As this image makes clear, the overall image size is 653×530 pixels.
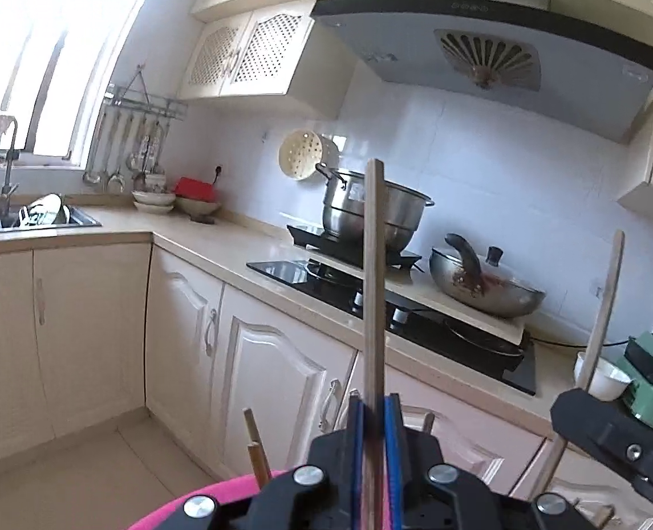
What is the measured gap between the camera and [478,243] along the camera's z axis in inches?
42.46

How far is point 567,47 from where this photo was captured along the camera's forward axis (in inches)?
20.39

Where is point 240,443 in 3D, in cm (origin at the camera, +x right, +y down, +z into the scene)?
(-26.6, 50.9, 91.1)

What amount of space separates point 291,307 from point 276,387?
0.212 metres

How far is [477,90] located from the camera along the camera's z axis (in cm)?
101.2

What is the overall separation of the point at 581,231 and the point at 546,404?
655 mm

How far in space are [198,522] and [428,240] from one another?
1.188m

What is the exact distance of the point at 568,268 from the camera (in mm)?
915

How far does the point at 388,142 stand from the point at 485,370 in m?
0.918

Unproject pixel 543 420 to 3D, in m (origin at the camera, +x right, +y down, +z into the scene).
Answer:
(0.369, 0.258, 0.474)

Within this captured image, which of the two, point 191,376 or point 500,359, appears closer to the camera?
point 500,359

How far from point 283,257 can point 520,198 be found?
2.591ft

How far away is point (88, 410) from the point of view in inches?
38.78

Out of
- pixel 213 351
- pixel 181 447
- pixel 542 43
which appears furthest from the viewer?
pixel 181 447

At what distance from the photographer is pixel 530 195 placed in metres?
0.979

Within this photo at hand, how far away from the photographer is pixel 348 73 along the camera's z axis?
1.292 m

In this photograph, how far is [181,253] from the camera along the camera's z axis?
99.0cm

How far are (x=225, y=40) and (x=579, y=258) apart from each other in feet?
5.412

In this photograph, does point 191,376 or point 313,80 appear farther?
point 313,80

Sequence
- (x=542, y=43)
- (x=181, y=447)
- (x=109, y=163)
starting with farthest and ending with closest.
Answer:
(x=109, y=163) > (x=181, y=447) > (x=542, y=43)

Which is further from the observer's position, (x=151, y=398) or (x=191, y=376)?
(x=151, y=398)

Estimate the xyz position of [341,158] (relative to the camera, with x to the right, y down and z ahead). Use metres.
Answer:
(0.051, -0.426, 1.360)

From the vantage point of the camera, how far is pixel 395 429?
91 mm
